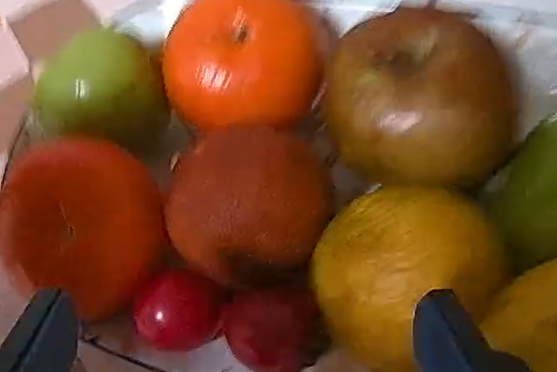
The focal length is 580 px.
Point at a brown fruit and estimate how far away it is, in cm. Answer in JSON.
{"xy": [249, 201], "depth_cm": 16.7}
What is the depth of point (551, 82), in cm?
19.3
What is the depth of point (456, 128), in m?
0.154
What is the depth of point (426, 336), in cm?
10.5
